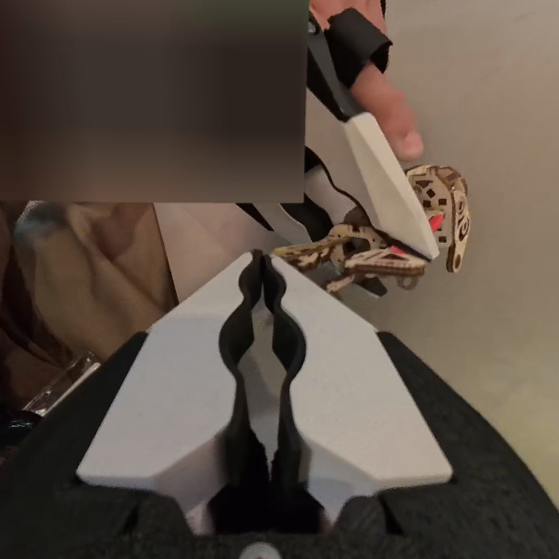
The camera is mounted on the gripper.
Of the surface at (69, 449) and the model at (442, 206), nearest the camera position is the surface at (69, 449).
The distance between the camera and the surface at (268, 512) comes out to twenty-three centimetres.
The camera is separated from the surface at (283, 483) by twenty-three centimetres.
